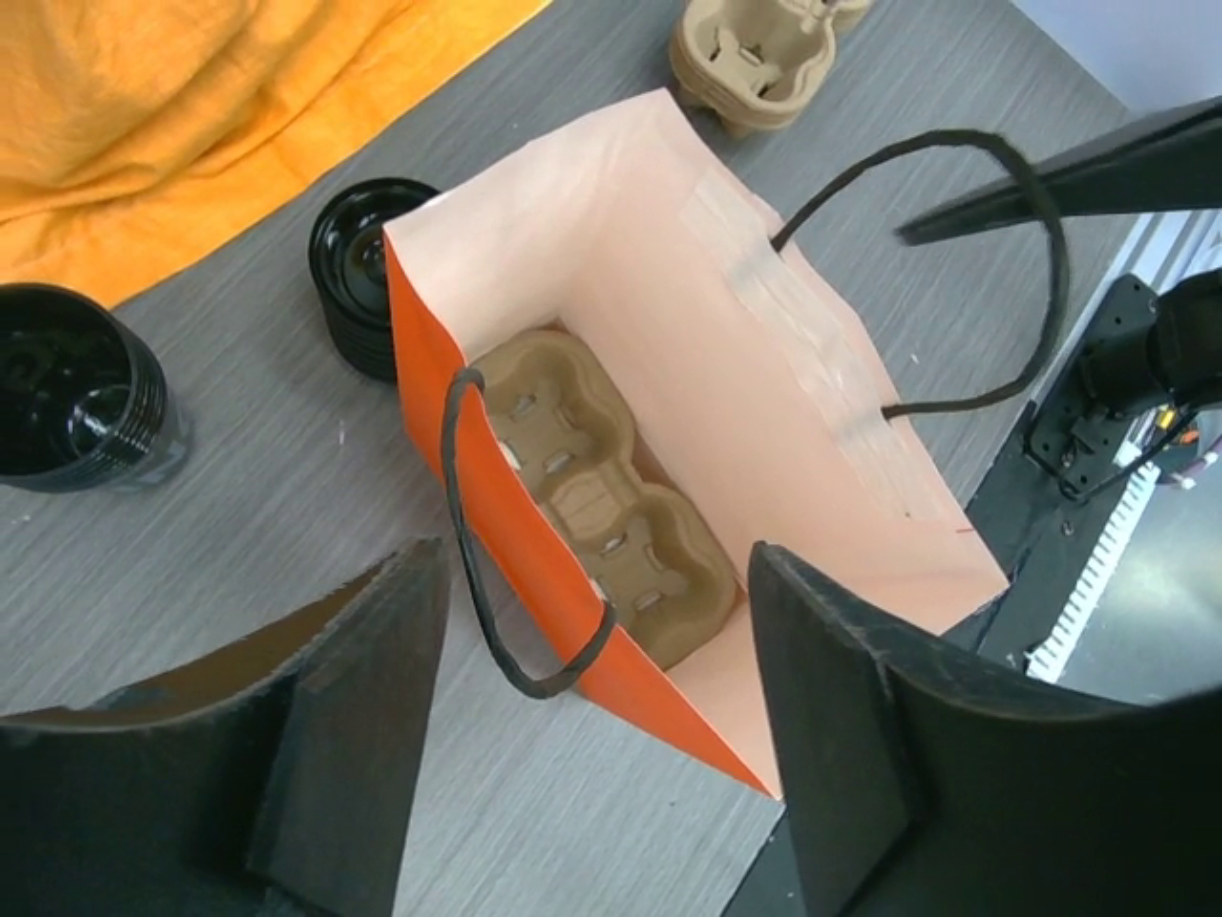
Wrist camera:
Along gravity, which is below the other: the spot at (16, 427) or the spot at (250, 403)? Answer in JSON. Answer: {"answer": "spot at (250, 403)"}
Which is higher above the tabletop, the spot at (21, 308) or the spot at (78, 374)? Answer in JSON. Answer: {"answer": "spot at (21, 308)"}
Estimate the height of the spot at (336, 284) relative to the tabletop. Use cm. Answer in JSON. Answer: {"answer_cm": 9.0}
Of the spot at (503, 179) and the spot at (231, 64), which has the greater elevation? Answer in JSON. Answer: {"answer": "spot at (503, 179)"}
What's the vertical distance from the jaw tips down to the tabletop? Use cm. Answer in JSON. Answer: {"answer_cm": 33.8}
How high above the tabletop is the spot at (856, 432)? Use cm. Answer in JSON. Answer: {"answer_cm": 24.3}
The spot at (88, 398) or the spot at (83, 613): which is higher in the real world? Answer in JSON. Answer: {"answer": "spot at (88, 398)"}
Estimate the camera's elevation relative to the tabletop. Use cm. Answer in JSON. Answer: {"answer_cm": 48.5}
